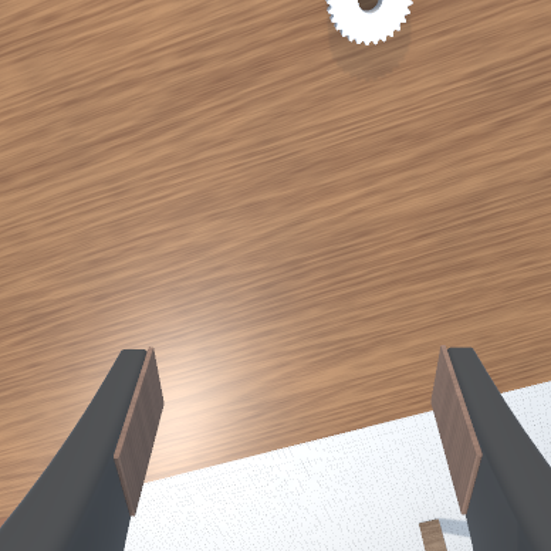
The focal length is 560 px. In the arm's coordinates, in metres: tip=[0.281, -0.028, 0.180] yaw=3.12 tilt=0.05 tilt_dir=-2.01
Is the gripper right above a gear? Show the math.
Gear: at (388, 3)
Going straight down, the gripper lands at: (286, 70)
Error right in the image ~ 0.058 m
Error up in the image ~ 0.039 m
Image right, in the arm's axes = (cos(yaw), sin(yaw)) = (cos(3.12), sin(3.12)) = (-1.000, 0.022)
Image up, in the arm's axes = (-sin(yaw), cos(yaw)) = (-0.022, -1.000)
Move = error right * image right + error up * image up = 0.058 * (-1.000, 0.022) + 0.039 * (-0.022, -1.000) = (-0.059, -0.038) m
Target = tip + move = (0.281, -0.028) + (-0.059, -0.038) = (0.222, -0.066) m
Distance to move = sqrt((-0.059)**2 + (-0.038)**2) = 0.070 m
Lined up (within 0.02 m)? 0.070 >= 0.02, so no
